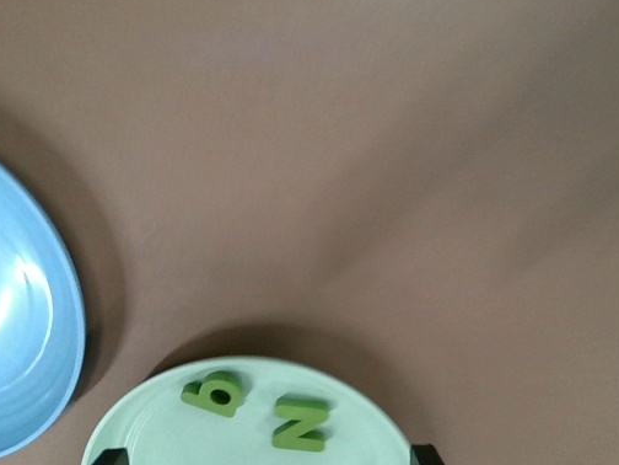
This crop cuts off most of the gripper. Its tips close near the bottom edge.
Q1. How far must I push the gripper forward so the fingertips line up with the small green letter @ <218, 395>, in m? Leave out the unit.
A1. 0.106

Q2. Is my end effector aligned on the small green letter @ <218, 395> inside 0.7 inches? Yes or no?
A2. No

